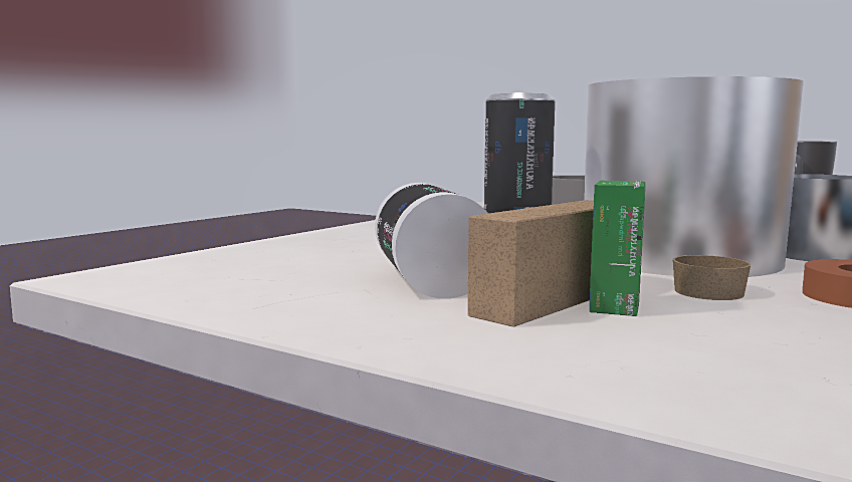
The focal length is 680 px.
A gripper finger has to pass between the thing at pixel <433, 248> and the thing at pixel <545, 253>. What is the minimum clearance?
Roughly 16 mm

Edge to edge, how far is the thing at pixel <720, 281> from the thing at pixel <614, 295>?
Roughly 43 mm

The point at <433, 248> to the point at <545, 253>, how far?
Roughly 75 mm

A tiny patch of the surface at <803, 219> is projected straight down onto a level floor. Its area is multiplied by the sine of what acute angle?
Roughly 5°

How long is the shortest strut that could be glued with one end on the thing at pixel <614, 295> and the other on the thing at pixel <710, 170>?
Roughly 101 mm

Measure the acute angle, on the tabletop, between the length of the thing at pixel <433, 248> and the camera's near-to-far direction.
Roughly 12°

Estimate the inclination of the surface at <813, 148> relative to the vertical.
Roughly 1°

